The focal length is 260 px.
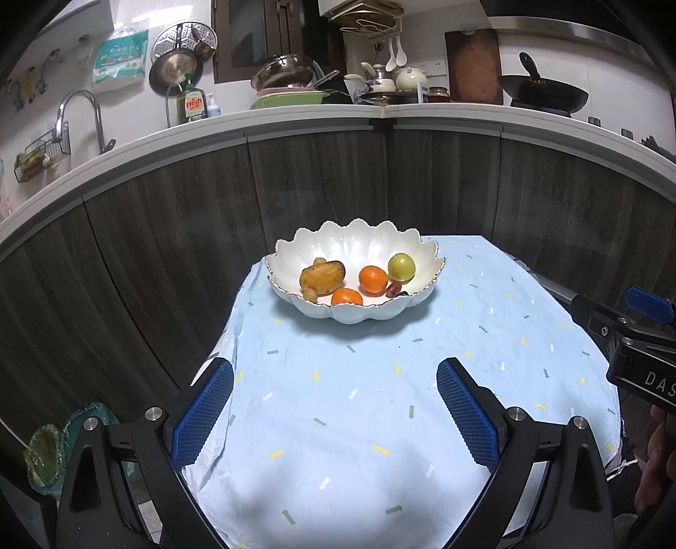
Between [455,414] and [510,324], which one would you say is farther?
[510,324]

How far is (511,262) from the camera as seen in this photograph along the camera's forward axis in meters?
0.45

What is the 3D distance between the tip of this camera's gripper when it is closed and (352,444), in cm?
14.4

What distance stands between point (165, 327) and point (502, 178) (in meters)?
0.90

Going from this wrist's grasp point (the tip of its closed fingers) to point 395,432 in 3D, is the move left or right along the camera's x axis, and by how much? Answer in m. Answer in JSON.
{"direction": "right", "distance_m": 0.061}

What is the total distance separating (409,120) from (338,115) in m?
0.21

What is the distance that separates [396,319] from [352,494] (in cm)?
24.8

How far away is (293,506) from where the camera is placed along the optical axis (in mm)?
163

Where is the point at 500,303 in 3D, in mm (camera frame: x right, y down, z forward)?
(275, 25, 363)

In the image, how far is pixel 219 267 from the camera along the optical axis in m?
0.59

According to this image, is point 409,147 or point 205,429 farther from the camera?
point 409,147

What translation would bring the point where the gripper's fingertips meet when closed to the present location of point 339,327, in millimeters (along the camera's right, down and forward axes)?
(9, 21, 233)

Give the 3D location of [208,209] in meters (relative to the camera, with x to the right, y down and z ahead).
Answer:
(-0.280, -0.176, 0.514)

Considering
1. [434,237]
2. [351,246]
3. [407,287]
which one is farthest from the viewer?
[434,237]

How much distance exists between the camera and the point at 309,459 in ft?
0.67

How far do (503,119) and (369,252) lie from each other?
44.2cm

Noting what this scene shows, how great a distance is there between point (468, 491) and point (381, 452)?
0.307ft

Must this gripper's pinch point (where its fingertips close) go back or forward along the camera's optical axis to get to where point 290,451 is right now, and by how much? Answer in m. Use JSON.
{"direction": "forward", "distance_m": 0.082}

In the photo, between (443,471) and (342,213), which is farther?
(342,213)

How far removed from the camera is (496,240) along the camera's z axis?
0.57m

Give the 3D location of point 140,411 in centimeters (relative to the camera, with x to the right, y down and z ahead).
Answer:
(-59.6, 37.9, 56.4)

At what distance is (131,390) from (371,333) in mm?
697

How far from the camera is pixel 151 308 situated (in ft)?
1.68

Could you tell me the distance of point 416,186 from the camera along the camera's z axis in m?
0.71

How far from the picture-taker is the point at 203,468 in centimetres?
18.6

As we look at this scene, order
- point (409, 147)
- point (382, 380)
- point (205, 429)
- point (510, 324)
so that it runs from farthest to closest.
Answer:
point (409, 147) > point (510, 324) > point (382, 380) > point (205, 429)

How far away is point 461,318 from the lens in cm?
35.1
